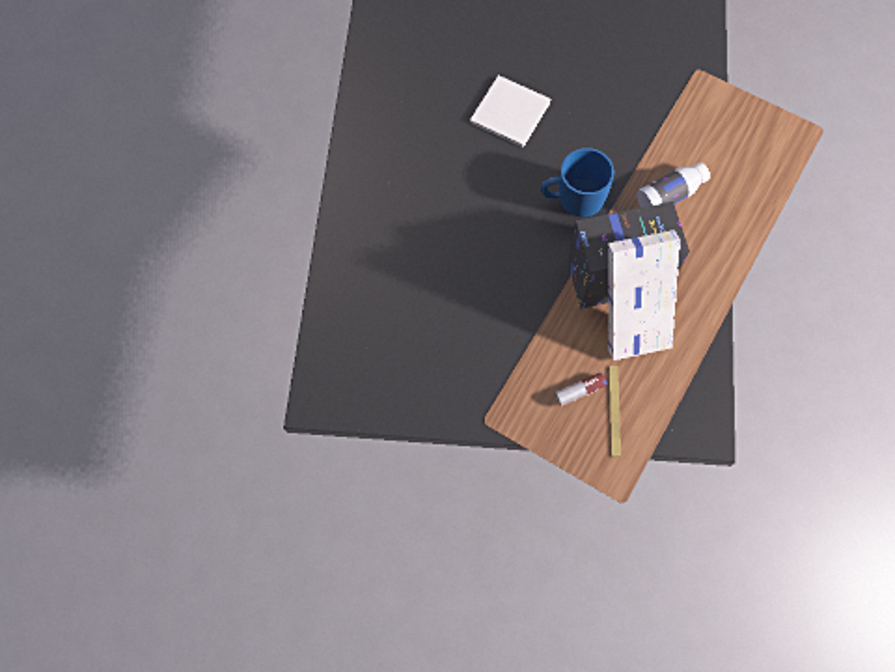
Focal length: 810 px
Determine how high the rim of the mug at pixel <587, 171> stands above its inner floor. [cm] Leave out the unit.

7.4

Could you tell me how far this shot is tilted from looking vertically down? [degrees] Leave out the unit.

19

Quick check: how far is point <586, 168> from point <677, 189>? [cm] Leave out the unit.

13.7

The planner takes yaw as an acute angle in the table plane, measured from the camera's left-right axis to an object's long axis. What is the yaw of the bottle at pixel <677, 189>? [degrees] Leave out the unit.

30

